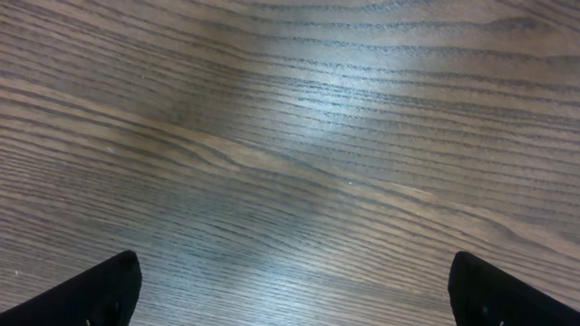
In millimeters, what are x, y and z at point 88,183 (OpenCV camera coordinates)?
(-122, 12, 175)

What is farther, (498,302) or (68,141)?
(68,141)

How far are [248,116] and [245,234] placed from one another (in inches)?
2.99

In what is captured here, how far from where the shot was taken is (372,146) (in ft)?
0.605

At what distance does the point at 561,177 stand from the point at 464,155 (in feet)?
0.247

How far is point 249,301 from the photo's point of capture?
201 millimetres

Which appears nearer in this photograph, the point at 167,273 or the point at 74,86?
the point at 74,86

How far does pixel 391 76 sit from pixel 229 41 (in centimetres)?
9.6

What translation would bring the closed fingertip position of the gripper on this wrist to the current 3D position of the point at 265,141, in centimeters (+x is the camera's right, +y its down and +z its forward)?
(-1.5, -4.7, 8.3)

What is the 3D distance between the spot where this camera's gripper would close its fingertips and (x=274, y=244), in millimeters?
100

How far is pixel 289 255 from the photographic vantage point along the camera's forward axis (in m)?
0.196

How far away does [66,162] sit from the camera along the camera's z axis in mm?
171

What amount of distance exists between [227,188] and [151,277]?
7.9 cm

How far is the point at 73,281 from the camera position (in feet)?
0.243

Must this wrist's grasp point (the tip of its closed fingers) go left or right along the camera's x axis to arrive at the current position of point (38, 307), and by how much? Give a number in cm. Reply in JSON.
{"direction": "left", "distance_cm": 5.4}

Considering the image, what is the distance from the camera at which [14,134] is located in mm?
165

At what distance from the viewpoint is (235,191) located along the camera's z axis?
183 mm

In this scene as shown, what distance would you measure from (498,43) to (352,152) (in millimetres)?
110

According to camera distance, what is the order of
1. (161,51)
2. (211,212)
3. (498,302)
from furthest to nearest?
(211,212) > (161,51) > (498,302)

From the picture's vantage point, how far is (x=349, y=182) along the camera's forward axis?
18.8 cm

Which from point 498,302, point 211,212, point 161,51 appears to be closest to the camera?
point 498,302

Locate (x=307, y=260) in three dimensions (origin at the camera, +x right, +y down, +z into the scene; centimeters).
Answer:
(1.1, 6.5, 19.8)

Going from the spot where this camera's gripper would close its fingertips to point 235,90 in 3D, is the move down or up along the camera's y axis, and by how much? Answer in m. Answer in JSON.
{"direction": "up", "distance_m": 0.076}

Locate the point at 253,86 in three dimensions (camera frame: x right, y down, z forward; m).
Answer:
(-0.022, -0.045, 0.171)

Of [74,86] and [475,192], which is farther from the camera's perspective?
[475,192]

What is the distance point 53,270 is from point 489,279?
0.233 m

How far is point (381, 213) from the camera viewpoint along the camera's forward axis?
19.5 centimetres
